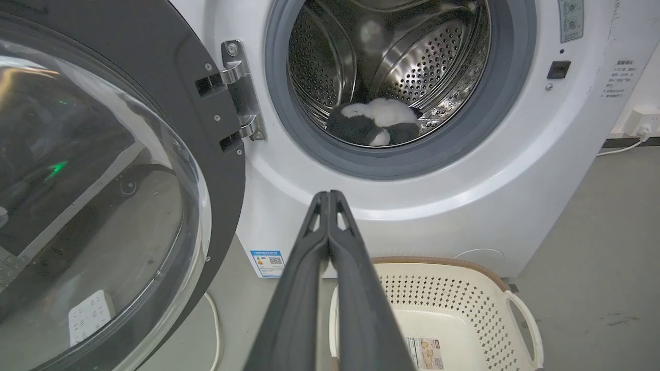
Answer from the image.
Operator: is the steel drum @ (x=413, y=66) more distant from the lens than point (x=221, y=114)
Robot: yes
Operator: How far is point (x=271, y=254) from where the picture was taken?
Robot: 55.6 centimeters
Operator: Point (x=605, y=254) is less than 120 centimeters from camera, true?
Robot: yes
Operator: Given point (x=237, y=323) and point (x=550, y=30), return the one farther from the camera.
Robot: point (x=237, y=323)
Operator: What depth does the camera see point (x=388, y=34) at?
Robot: 61.4 centimeters
